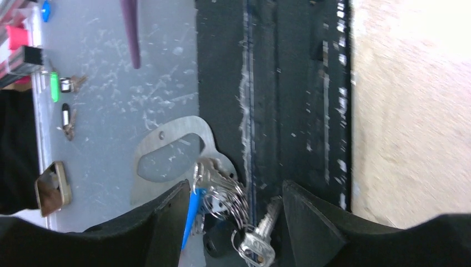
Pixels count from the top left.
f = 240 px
For the fingers to line up with the scratched metal sheet at (111, 67), the hand should shift 15 cm left.
To be level with the scratched metal sheet at (111, 67), the gripper must still advance 17 cm.
The black strip at (289, 83) lies to the gripper's right.
Counting only the direction the gripper points, the black strip at (289, 83) is ahead of the jaw tips by 4 cm.
